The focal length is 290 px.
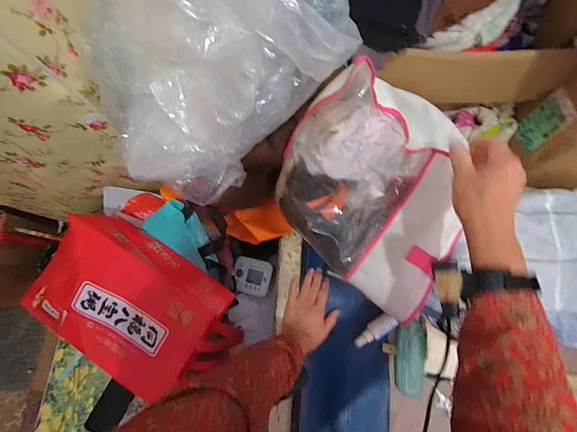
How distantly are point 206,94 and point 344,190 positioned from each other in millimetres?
284

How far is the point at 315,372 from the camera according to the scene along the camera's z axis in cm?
63.0

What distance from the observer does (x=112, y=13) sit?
491 mm

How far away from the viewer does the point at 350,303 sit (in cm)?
67.3

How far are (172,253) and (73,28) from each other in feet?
1.642

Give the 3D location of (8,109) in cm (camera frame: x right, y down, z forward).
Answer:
(-46.9, -17.9, 49.2)

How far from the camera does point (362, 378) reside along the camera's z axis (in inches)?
24.22

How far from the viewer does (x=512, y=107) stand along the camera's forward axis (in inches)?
27.17

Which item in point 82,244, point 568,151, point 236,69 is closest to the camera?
point 236,69

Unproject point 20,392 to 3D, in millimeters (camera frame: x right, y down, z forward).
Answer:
(-1191, 785, 1307)

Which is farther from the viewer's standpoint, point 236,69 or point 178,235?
point 178,235

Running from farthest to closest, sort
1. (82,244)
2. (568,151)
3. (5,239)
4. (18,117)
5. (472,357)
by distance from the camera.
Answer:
(5,239) > (82,244) > (568,151) > (18,117) > (472,357)

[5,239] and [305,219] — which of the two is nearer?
[305,219]

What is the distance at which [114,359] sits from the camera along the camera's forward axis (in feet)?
2.211

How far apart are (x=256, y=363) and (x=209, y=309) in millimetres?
262

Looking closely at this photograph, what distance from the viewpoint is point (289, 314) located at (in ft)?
2.124

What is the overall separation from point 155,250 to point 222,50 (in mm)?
543

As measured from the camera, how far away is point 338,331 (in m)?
0.655

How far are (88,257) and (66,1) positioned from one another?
0.496 metres

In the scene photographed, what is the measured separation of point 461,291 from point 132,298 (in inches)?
25.99

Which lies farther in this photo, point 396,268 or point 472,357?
point 396,268

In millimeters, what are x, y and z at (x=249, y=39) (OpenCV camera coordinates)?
(-51, -231, 382)

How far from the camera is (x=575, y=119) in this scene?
21.70 inches
